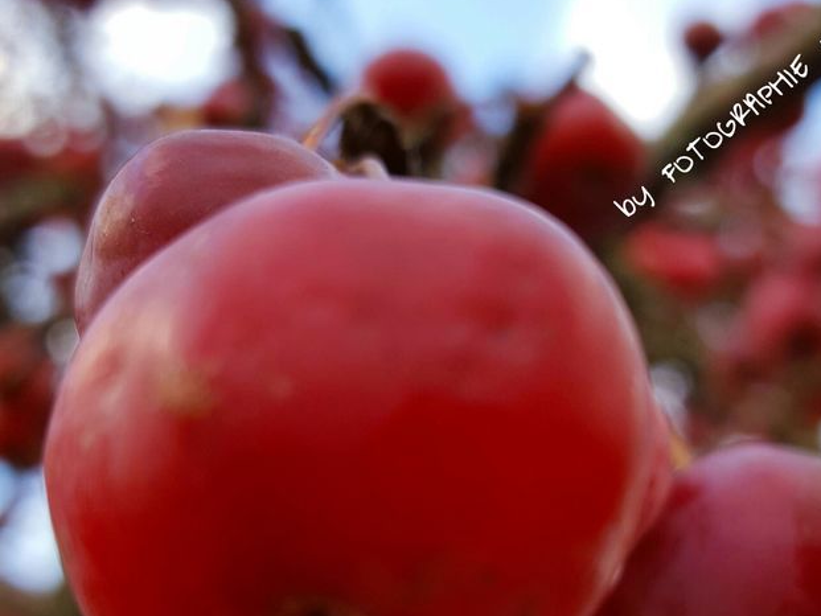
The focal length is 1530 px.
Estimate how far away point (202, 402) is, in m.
0.059
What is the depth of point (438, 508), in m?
0.060
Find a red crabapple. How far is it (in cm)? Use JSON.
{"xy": [345, 458], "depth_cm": 5.9}
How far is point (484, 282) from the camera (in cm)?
6.1
